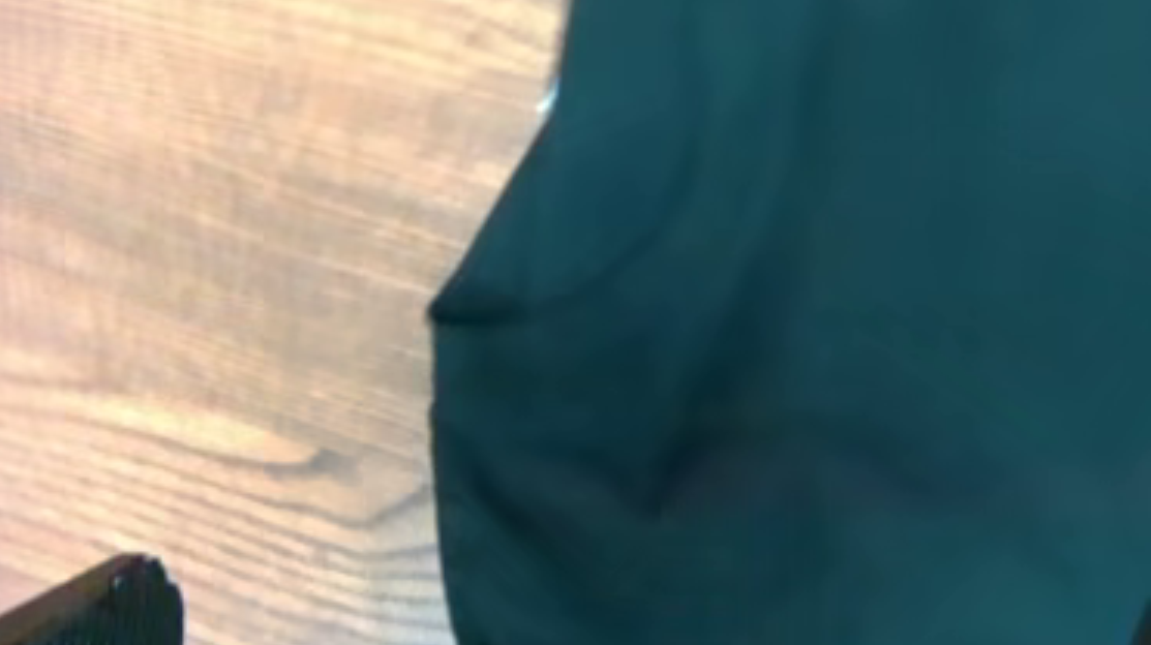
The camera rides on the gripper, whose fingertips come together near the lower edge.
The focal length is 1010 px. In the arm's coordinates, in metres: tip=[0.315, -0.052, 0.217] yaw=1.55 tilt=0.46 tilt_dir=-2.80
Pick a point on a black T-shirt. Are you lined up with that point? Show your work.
Black T-shirt: pixel (1056, 268)
Spot straight below the gripper: (783, 353)
Gap right in the image ≈ 0.079 m
Gap up in the image ≈ 0.028 m
Image right, in the arm's axes = (cos(yaw), sin(yaw)) = (cos(1.55), sin(1.55)) = (0.021, 1.000)
Image up, in the arm's axes = (-sin(yaw), cos(yaw)) = (-1.000, 0.021)
Move = gap right * image right + gap up * image up = 0.079 * (0.021, 1.000) + 0.028 * (-1.000, 0.021) = (-0.026, 0.080) m
Goal = tip + move = (0.315, -0.052) + (-0.026, 0.080) = (0.289, 0.028) m
Distance to move = sqrt((-0.026)^2 + 0.080^2) = 0.084 m
Lined up (within 0.02 m)? 0.084 >= 0.02, so no
